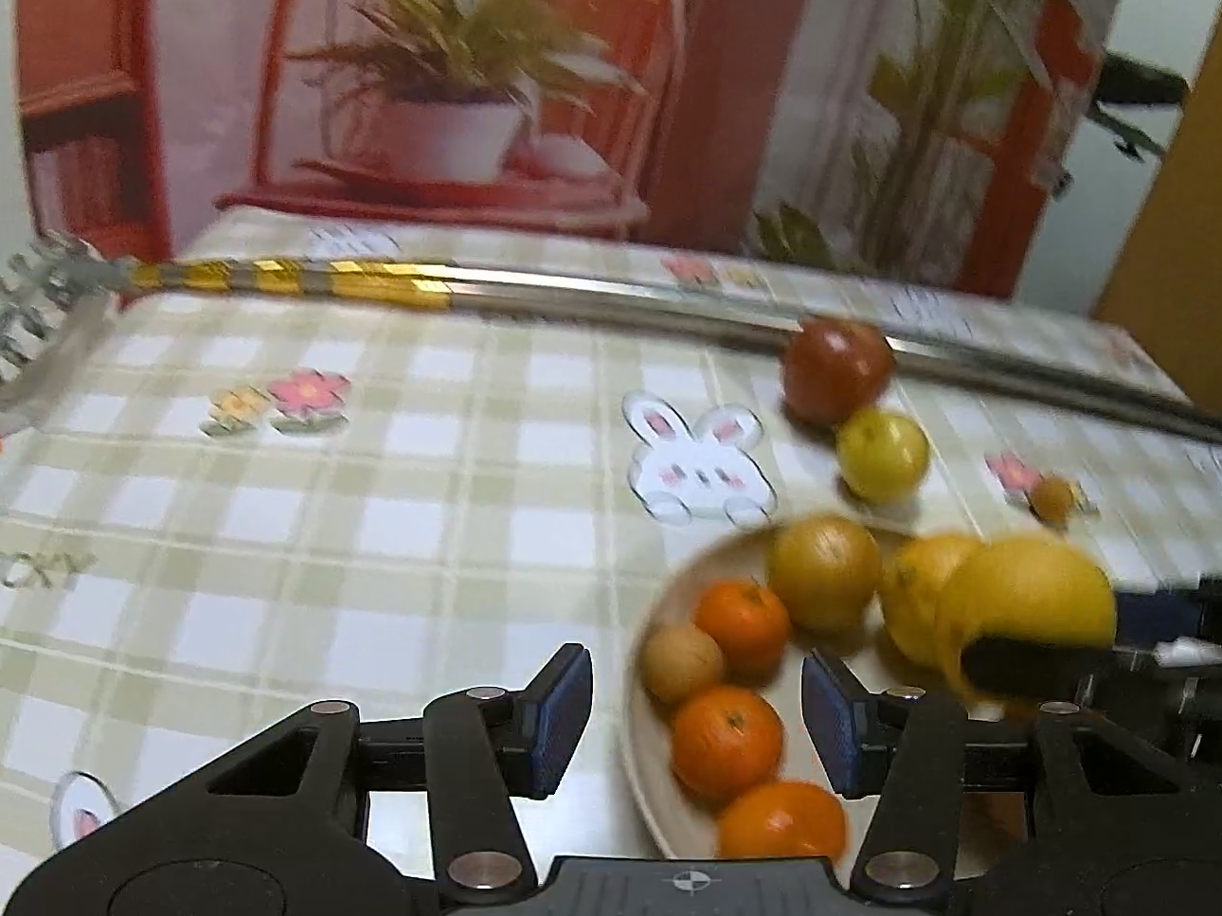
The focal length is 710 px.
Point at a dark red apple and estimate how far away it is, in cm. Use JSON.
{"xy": [839, 365], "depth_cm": 36.9}
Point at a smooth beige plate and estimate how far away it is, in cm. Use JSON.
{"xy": [682, 826], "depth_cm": 20.6}
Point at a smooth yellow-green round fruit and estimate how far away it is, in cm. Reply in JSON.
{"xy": [1029, 587], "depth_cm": 18.1}
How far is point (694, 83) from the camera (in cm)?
62.8
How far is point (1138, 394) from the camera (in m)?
0.497
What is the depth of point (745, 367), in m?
0.434
